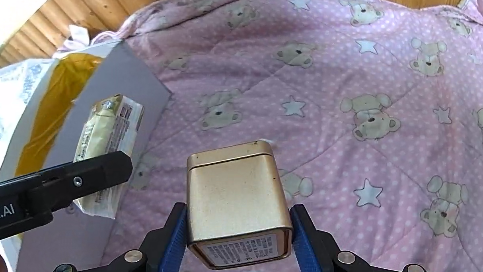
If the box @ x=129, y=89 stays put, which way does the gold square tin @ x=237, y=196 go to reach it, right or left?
Left
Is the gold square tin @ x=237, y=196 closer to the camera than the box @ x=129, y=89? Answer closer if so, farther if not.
Closer
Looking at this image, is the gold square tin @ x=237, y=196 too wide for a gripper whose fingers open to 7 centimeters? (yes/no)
No
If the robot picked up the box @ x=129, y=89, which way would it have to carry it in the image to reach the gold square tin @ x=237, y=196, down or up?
Down
